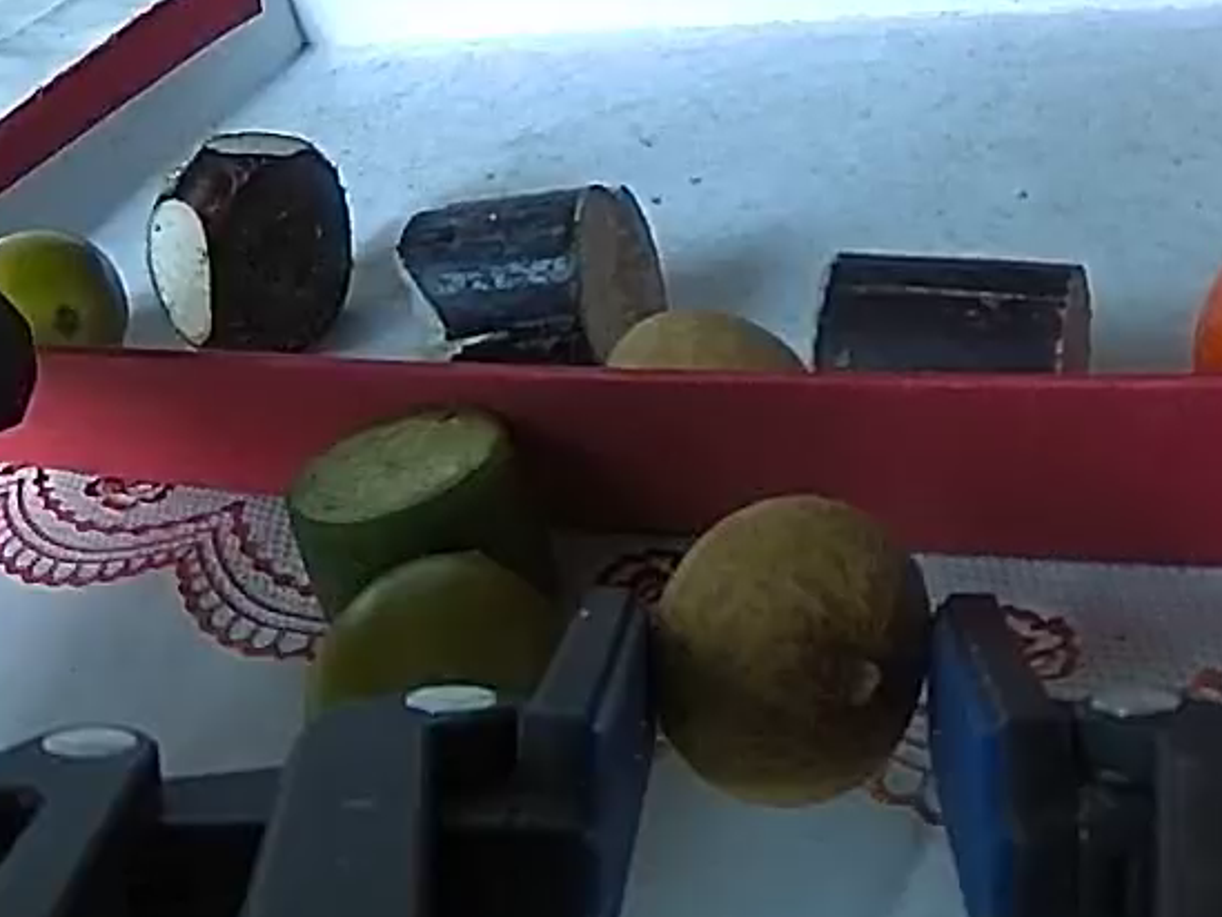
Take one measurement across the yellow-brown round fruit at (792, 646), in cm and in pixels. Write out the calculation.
Actual span ≈ 2.7 cm
Endpoints: (792, 497), (792, 802)
Span in the image = 802 − 497 = 305 px
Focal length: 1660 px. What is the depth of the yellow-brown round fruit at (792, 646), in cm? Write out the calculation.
Depth = focal length × actual span / span in the image = 1660 × 2.7 / 305 = 14.7 cm
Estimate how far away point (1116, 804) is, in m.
0.093
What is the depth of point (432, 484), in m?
0.209
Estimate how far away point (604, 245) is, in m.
0.265
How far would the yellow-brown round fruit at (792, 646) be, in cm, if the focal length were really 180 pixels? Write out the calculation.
Depth = focal length × actual span / span in the image = 180 × 2.7 / 305 = 1.6 cm
